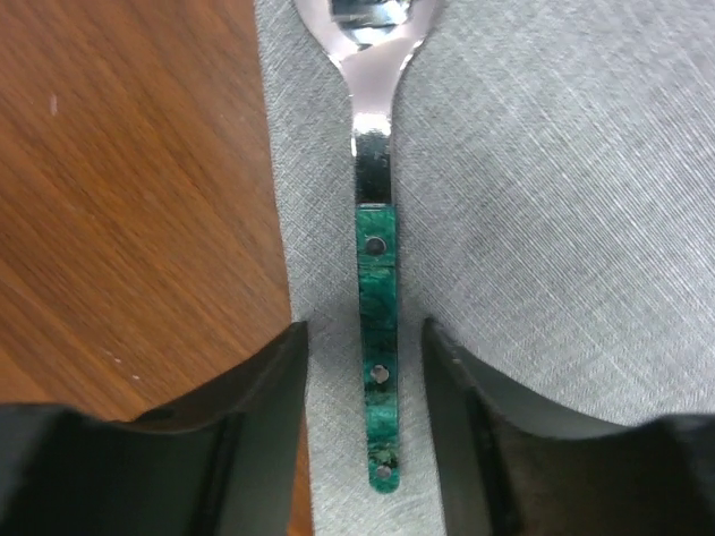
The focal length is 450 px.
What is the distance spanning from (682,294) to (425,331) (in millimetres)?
80

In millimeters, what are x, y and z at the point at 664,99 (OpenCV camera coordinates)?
(82, -45, 117)

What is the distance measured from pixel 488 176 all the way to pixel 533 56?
3.3 centimetres

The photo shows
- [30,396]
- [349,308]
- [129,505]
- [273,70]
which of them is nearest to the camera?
[129,505]

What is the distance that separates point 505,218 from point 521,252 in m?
0.012

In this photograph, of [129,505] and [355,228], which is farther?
[355,228]

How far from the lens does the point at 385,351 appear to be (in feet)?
0.493

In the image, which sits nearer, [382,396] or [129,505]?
[129,505]

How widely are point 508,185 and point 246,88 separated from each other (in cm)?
8.3

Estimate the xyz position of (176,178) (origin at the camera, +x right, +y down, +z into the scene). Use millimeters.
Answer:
(-60, -30, 149)

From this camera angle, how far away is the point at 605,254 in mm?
134

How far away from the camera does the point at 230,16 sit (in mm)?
128

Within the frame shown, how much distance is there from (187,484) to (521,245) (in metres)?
0.114

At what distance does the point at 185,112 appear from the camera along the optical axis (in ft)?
0.461

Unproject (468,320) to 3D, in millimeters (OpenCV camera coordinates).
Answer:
(37, 17, 148)

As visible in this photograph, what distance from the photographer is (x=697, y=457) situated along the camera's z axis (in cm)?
3.1

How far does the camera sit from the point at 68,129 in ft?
0.489

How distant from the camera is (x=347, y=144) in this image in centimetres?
13.3

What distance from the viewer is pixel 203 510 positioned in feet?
0.204

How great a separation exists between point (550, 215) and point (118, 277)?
0.499 ft

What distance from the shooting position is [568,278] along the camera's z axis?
5.43 inches

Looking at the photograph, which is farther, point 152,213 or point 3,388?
point 3,388

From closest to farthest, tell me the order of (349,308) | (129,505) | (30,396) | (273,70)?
(129,505)
(273,70)
(349,308)
(30,396)
